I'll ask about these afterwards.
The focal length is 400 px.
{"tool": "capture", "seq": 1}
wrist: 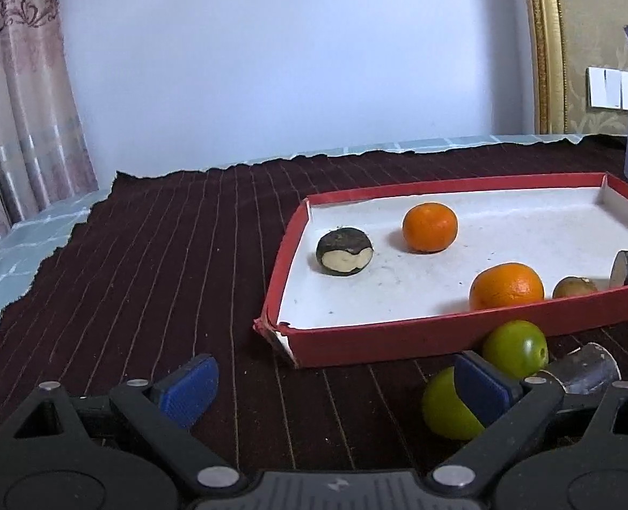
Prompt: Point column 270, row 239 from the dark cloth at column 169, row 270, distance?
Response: 0.10 m

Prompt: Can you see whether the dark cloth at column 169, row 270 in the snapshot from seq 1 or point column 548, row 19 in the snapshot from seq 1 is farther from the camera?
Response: Point column 548, row 19 in the snapshot from seq 1

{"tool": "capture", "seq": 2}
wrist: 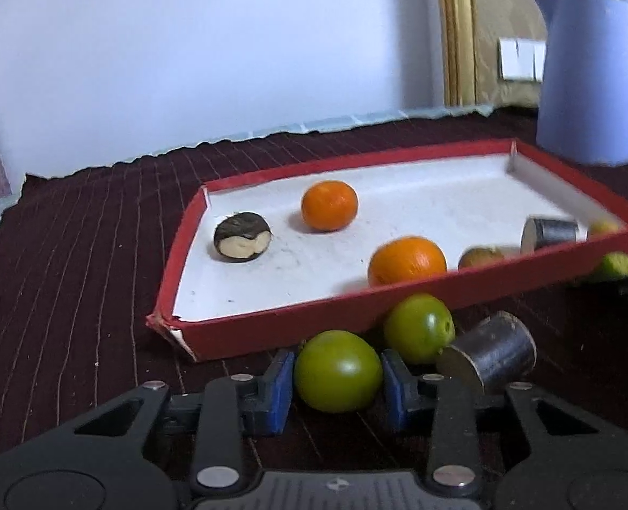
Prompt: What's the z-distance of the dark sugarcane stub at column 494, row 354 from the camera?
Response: 0.15 m

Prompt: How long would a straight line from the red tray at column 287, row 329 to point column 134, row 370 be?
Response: 0.09 m

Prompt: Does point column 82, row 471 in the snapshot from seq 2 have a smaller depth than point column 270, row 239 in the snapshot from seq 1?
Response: Yes

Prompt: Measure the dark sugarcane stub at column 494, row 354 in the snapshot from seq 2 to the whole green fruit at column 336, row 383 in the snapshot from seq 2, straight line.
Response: 0.07 m

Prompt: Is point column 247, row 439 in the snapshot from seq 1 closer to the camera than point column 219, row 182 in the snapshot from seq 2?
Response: Yes

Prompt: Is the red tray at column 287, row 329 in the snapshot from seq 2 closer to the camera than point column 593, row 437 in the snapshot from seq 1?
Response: No

